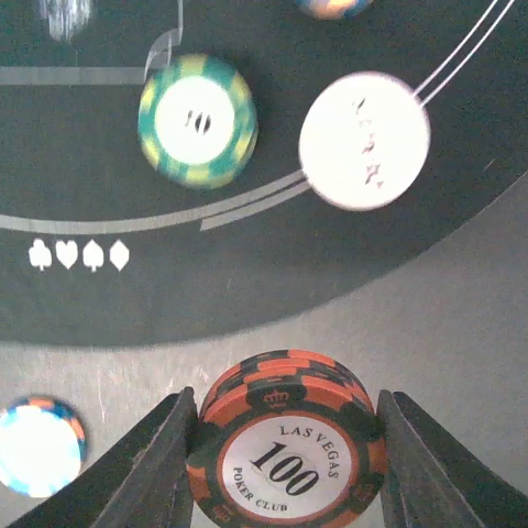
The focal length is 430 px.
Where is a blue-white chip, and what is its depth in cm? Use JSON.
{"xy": [34, 437], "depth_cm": 18.1}
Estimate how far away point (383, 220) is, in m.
0.170
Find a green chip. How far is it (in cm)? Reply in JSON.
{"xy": [196, 107], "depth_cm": 14.8}
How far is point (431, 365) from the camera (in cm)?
18.1
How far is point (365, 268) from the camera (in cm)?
17.3
